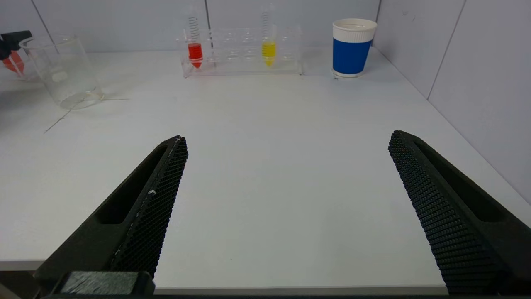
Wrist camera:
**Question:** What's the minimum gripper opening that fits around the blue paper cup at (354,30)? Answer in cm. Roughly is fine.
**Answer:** 6

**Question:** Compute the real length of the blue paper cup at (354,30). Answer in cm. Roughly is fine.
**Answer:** 11

